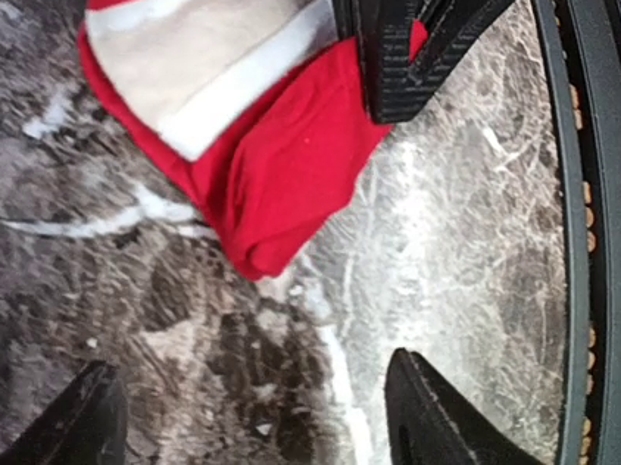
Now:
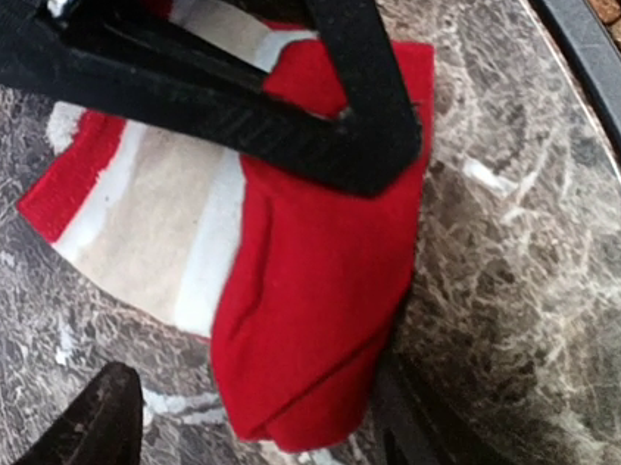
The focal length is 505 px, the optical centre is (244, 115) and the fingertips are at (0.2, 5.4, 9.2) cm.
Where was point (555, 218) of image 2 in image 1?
[520, 182]
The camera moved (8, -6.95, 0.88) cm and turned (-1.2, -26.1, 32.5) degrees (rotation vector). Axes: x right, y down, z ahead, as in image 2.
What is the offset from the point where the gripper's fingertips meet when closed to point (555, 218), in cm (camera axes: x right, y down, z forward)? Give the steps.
Match in image 1: (520, 182)
Lens distortion: too large to triangulate
Depth by eye ≈ 8.4 cm
Right of the camera ≈ 6.1 cm
Down from the camera ≈ 2.0 cm
Offset = (right, down, depth) − fingertips = (6.1, 2.0, 8.4) − (0.2, 5.4, 9.2) = (5.9, -3.4, -0.8) cm
Would closing now pinch that exact spot? no
